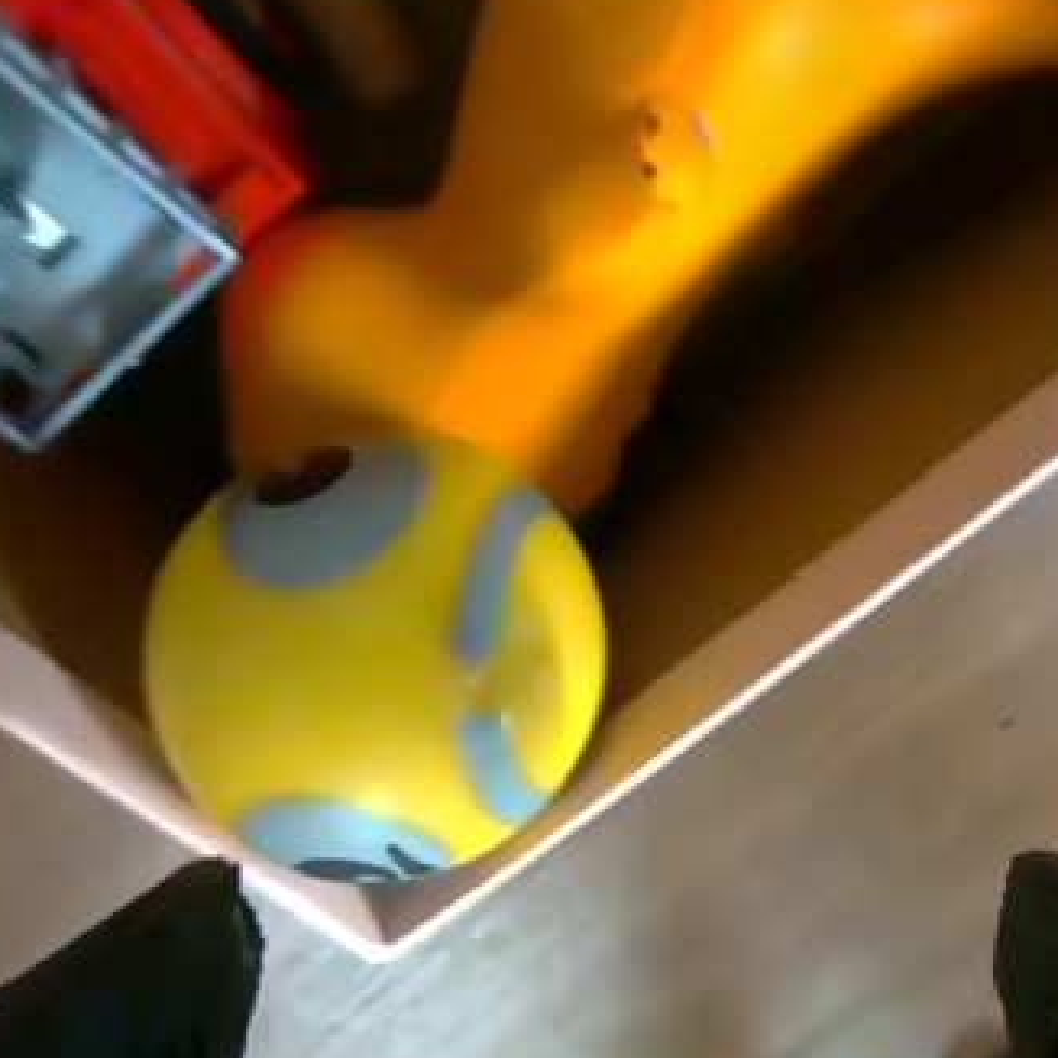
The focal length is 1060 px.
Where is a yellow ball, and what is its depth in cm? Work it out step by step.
Pixel: (373, 651)
Endpoints: (158, 736), (598, 593)
Apparent span = √((598 − 158)² + (736 − 593)²) = 463 px
Actual span ≈ 5.6 cm
Depth = focal length × actual span ÷ apparent span = 1060 × 5.6 ÷ 463 = 12.8 cm
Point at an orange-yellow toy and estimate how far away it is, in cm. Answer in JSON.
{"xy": [632, 215], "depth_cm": 13.6}
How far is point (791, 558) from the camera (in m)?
0.143
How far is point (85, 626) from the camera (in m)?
0.144
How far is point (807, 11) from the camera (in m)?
0.130
